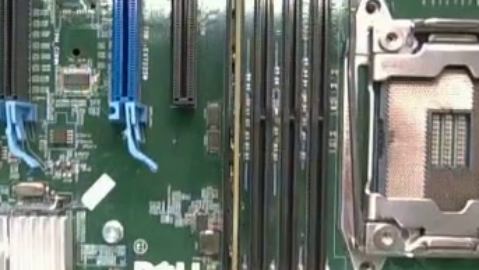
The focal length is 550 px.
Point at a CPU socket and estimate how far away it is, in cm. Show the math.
Position in the image: (450, 100)
Edge pixels: (448, 256), (450, 19)
Apparent size = √((450 − 448)² + (256 − 19)²) = 237 px
Actual size ≈ 8.3 cm
Depth = focal length × actual size / apparent size = 550 × 8.3 / 237 = 19.3 cm
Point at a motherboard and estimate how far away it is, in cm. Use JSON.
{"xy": [254, 81], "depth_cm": 19.7}
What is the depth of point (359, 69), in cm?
19.7
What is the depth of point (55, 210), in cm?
20.2
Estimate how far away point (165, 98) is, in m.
0.20
